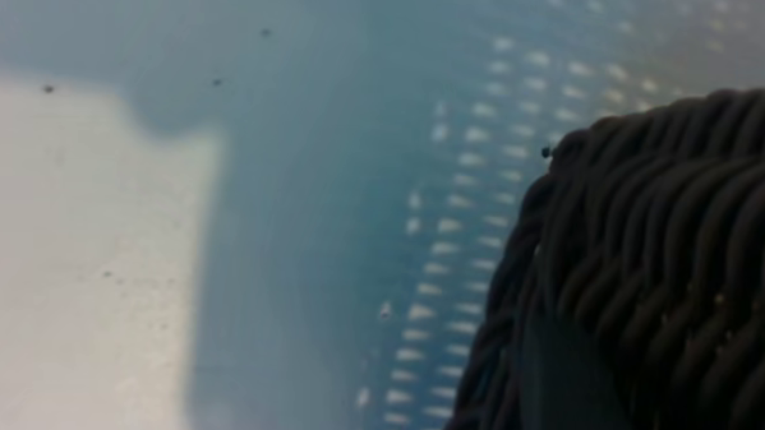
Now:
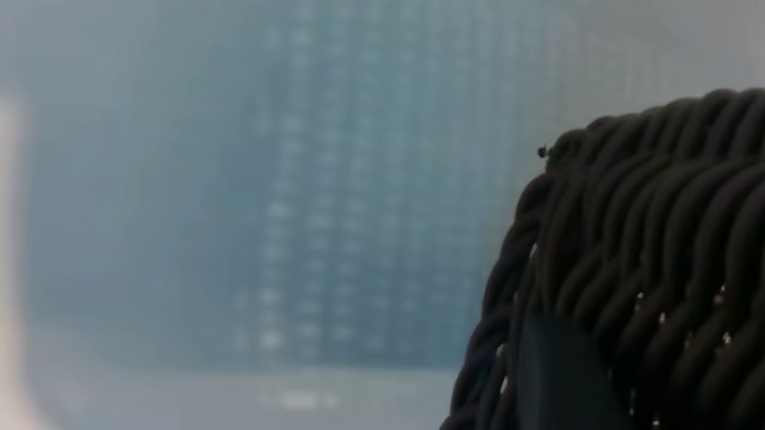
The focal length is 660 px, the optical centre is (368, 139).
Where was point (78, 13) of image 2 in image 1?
out of view
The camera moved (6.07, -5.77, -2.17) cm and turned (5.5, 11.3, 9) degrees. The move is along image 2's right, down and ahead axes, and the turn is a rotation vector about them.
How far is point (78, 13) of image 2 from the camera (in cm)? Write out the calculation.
Match in image 1: out of view, so can't triangulate
Depth by eye ≈ 19.0 cm
